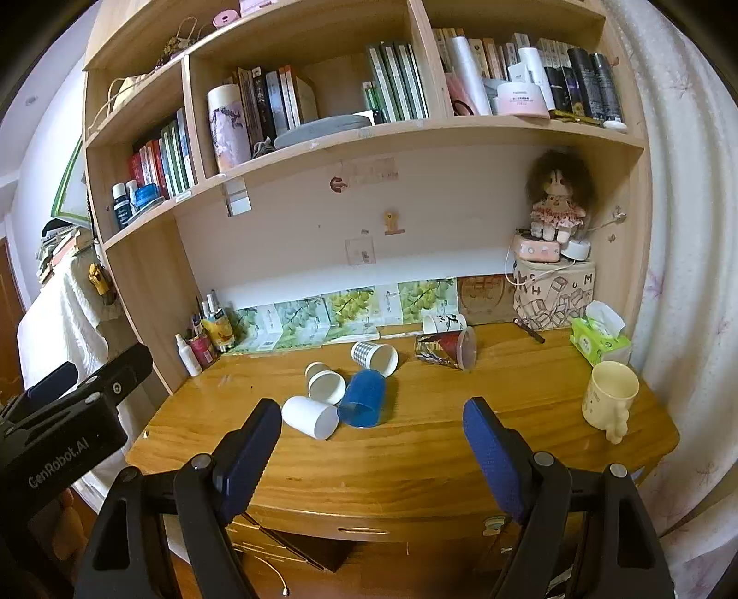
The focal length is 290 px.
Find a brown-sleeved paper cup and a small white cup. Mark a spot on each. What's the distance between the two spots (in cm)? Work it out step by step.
Brown-sleeved paper cup: pixel (455, 348), depth: about 50.8 cm
Small white cup: pixel (377, 356), depth: about 55.7 cm
Offset across the image: about 14.2 cm
Depth offset = 55.7 - 50.8 = 4.9 cm
Total distance = sqrt(offset across the image^2 + depth offset^2) = sqrt(14.2^2 + 4.9^2) = 15.0 cm
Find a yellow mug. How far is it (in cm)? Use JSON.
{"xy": [613, 387], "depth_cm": 34.1}
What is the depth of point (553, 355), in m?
0.517
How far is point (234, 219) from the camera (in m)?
0.680
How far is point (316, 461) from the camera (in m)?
0.415
